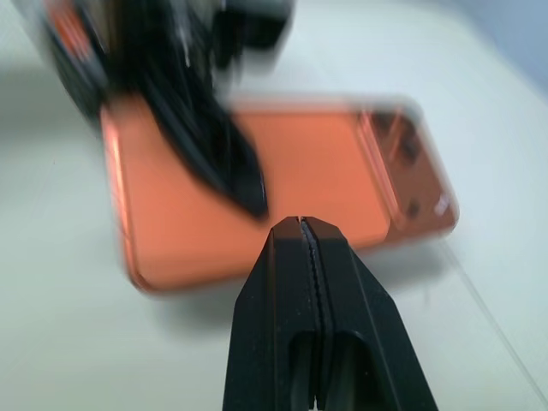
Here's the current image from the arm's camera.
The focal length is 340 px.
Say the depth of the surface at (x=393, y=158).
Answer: ~17.9 cm
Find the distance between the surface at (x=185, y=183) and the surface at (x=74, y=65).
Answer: ~5.8 cm
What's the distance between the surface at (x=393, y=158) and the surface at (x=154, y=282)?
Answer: ~13.3 cm
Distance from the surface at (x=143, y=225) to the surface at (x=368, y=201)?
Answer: ~10.3 cm
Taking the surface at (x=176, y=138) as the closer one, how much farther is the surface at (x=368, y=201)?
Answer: ~3.3 cm
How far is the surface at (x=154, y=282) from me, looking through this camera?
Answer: ~11.2 cm
